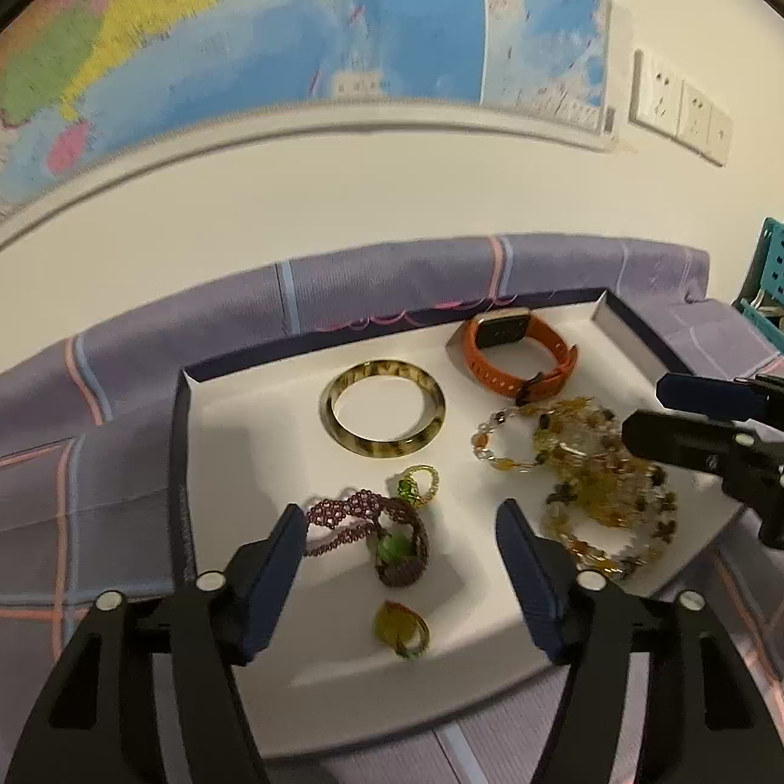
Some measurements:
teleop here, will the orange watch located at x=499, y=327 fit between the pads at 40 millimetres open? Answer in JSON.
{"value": false}
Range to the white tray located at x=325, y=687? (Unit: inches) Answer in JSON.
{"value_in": 4.4}
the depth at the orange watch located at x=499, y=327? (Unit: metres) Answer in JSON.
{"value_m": 0.221}
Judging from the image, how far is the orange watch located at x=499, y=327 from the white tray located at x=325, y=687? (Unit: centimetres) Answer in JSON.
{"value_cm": 21.3}
